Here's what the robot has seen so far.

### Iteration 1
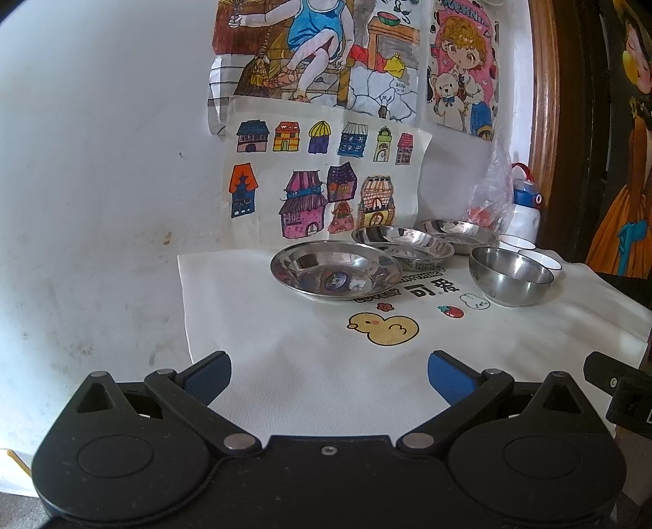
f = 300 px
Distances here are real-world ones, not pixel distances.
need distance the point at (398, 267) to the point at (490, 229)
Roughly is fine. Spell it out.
thirty-two centimetres
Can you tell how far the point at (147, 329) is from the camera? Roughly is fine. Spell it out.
forty-three centimetres

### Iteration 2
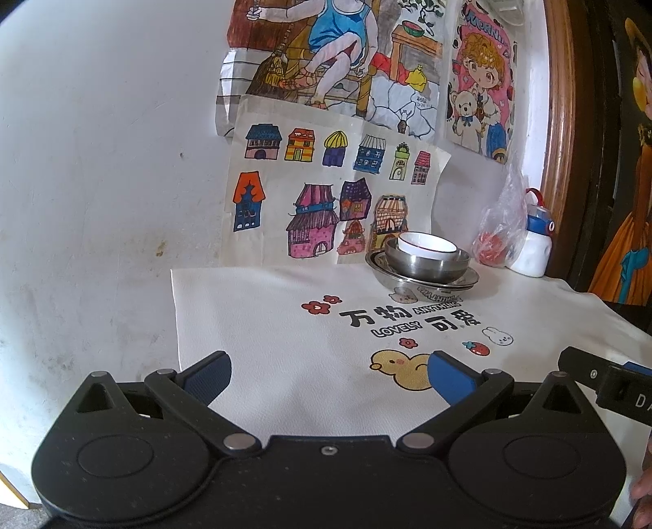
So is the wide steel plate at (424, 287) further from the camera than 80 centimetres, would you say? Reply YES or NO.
NO
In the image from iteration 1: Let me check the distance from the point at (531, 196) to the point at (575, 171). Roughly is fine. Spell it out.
thirty-one centimetres
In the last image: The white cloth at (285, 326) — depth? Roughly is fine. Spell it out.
twenty-nine centimetres
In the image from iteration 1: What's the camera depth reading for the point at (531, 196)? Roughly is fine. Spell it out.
fifty-five centimetres
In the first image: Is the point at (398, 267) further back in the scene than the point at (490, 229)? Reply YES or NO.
NO
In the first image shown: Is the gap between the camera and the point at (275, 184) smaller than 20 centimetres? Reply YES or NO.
NO
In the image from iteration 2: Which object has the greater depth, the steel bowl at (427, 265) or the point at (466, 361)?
the steel bowl at (427, 265)
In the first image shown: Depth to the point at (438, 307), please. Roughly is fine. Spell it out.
thirty-four centimetres
